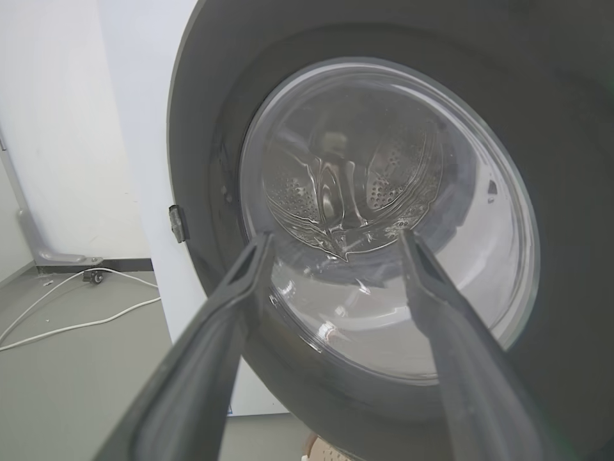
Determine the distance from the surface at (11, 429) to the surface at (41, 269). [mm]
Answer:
650 millimeters
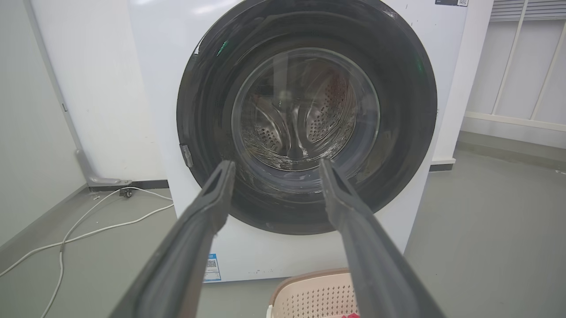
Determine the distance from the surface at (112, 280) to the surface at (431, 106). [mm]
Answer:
996 millimeters
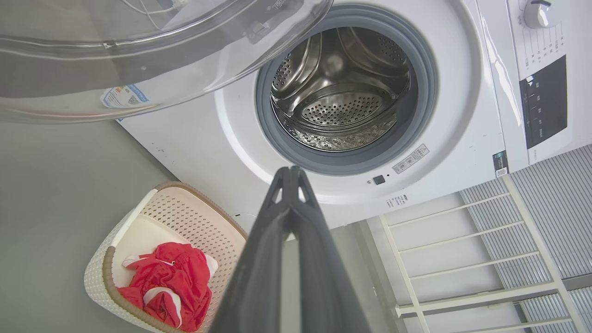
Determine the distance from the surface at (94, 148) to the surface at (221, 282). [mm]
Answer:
421 millimeters
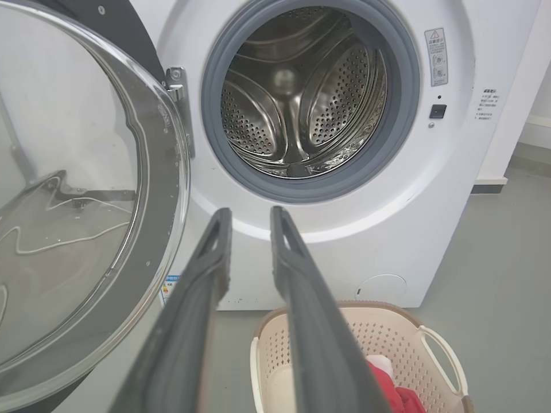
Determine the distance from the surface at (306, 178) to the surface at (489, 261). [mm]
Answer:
724 millimeters
